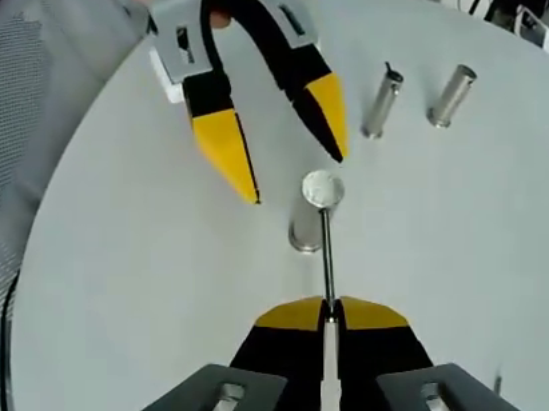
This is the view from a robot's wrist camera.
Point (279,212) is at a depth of 19 cm.
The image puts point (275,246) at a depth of 18 cm.
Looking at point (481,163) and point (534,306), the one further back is point (481,163).
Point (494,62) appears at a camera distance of 29 cm.
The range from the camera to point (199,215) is 19 cm.
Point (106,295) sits 16 cm from the camera.
